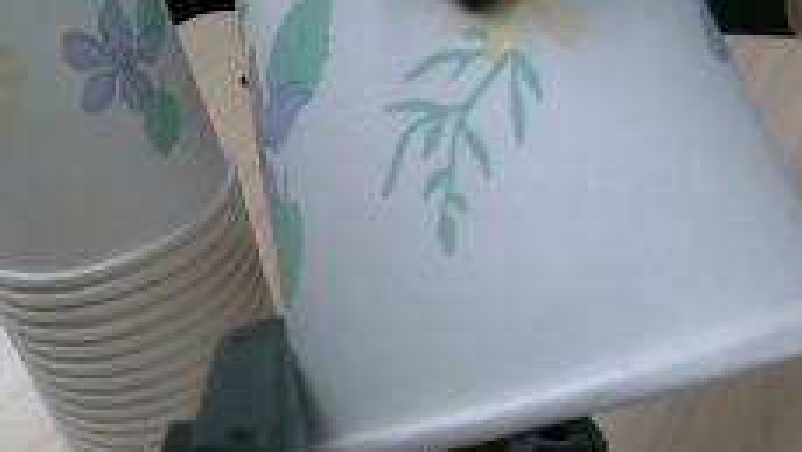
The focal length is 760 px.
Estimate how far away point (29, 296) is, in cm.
17.7
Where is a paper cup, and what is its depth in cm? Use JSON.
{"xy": [555, 257], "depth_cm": 7.3}
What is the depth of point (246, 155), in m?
0.436
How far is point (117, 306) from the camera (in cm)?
17.8
